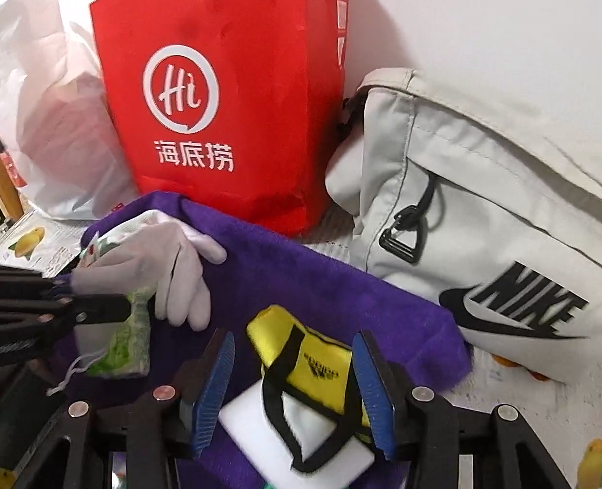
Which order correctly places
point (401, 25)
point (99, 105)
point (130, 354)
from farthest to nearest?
1. point (99, 105)
2. point (401, 25)
3. point (130, 354)

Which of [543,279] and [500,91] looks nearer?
[543,279]

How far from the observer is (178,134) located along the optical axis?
9.90 inches

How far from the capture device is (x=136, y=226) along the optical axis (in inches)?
9.87

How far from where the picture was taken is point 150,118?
0.814 ft

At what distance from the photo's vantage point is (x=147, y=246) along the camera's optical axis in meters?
0.209

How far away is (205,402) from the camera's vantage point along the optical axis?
7.3 cm

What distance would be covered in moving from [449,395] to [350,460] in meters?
0.114

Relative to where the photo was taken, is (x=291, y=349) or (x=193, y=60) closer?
(x=291, y=349)

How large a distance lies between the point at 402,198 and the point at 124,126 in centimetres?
28.9

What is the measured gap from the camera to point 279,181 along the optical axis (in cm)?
25.5

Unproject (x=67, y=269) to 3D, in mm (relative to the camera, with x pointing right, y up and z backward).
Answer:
(-233, -22, -231)

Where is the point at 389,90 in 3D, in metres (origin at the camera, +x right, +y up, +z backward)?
(0.058, 0.102, -0.173)

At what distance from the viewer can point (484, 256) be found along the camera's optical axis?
0.555 ft

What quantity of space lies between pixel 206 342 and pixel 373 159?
7.48 inches

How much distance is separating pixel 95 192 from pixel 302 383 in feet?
1.104

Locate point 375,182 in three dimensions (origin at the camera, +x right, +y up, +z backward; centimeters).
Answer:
(5.7, 4.8, -21.9)

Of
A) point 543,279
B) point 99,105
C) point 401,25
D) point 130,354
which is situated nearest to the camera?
point 543,279

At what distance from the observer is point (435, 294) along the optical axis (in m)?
0.210

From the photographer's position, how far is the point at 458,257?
18.0 centimetres

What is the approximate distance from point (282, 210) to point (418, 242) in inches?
5.17

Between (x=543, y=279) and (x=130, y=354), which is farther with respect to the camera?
(x=130, y=354)

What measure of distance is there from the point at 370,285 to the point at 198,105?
0.206 m
